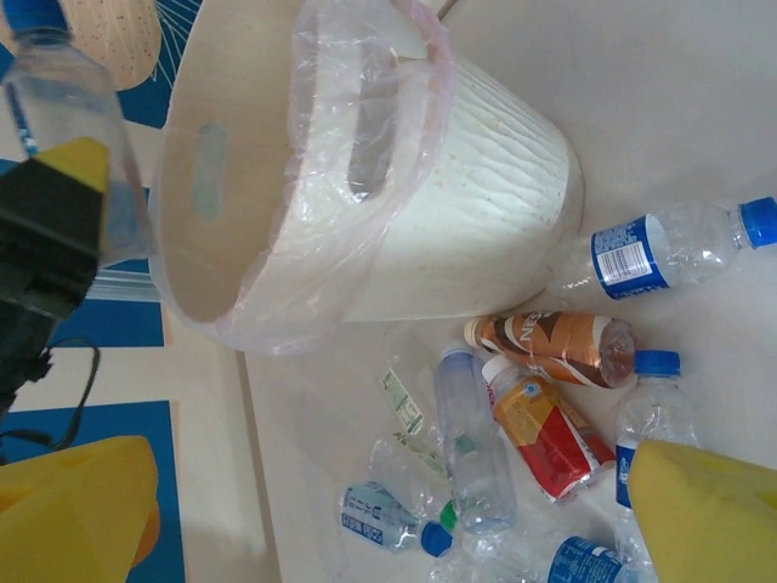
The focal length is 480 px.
Am I, at my fingertips, closer than 40 centimetres to the thin white bag seen at x=401, y=73?
=> yes
